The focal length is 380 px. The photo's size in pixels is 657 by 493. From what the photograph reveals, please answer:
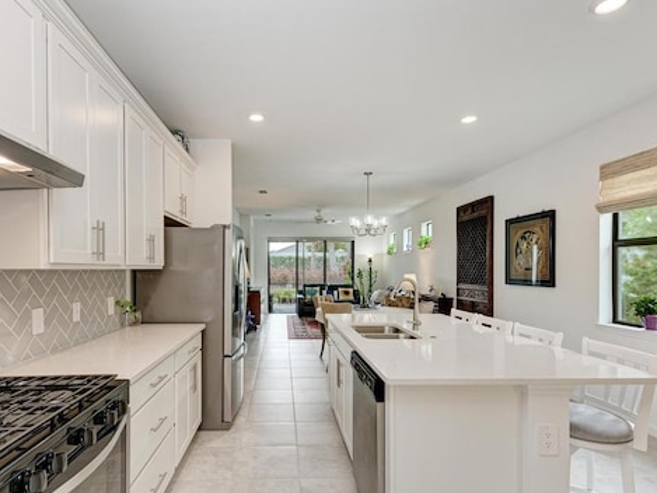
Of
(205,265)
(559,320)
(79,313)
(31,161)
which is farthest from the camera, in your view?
(559,320)

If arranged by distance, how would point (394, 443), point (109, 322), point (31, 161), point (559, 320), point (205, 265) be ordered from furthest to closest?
point (559, 320) → point (205, 265) → point (109, 322) → point (394, 443) → point (31, 161)

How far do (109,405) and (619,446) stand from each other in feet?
6.94

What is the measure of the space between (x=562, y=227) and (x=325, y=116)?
9.19 ft

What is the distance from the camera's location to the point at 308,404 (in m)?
3.71

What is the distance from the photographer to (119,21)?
1.98m

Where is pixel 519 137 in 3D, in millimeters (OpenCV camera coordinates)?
(1971, -1130, 4285)

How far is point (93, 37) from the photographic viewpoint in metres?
1.90

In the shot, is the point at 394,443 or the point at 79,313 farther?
the point at 79,313

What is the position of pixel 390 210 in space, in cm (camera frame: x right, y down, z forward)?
(146, -86, 960)

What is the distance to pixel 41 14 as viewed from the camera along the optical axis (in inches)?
55.5

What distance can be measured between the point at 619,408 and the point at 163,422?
2.31 meters

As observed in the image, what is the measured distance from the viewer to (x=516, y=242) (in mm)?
5069

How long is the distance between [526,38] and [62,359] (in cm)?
312

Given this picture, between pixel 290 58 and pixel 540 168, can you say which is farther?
pixel 540 168

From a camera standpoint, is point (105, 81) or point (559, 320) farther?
point (559, 320)

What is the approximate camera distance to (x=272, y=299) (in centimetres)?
1133

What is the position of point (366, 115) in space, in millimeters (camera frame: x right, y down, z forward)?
(308, -1145, 3445)

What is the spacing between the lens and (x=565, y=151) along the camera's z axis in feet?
14.1

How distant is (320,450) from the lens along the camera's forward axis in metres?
2.76

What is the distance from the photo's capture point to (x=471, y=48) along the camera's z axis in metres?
2.45

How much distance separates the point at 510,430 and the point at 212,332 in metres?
2.19

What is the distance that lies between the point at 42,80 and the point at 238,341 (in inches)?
99.5
